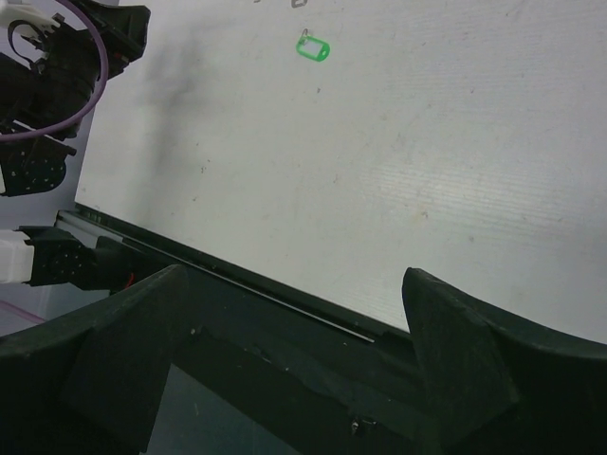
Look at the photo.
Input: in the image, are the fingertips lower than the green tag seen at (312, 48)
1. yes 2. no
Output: 1
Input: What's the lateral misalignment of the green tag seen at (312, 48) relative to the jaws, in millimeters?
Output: 16 mm to the right
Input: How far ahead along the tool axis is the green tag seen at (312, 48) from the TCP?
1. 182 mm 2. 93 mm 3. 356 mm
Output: 3
